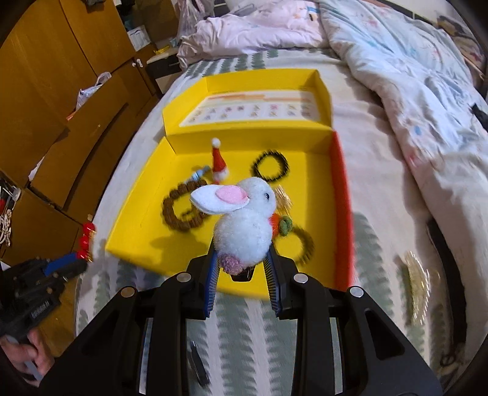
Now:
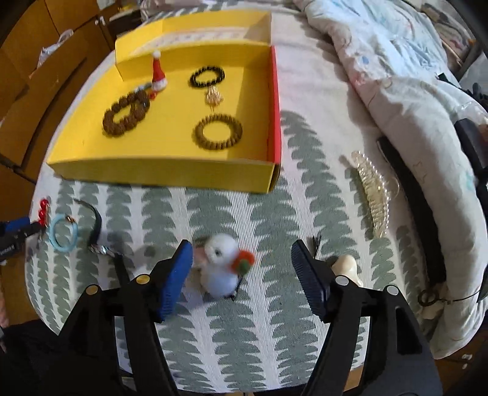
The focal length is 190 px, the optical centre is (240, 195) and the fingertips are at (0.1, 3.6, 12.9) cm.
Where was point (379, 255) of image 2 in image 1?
[413, 336]
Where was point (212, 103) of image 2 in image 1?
[281, 208]
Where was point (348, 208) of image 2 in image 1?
[395, 305]
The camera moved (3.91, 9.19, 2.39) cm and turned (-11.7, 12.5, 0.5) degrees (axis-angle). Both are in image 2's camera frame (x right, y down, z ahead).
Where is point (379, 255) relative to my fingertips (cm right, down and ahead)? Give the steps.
Same point in image 1: (413, 336)
Lens distortion: too large to triangulate
Depth ≈ 17.9 cm
Right of the camera ≈ 17.2 cm
Down from the camera ≈ 7.4 cm
Offset = (right, down, depth) - fingertips = (17.2, 7.4, 17.9) - (0.1, 3.6, 12.9) = (17.1, 3.8, 5.0) cm
Would the fingertips close on that exact spot? no
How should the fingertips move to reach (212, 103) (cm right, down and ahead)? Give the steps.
Same point in image 1: (281, 208)
Lens distortion: too large to triangulate
Depth ≈ 24.2 cm
Right of the camera ≈ -4.0 cm
Down from the camera ≈ -13.0 cm
Offset = (right, down, depth) - fingertips = (-4.0, -13.0, 24.2) - (0.1, 3.6, 12.9) = (-4.1, -16.6, 11.3) cm
Would the fingertips close on that exact spot? no
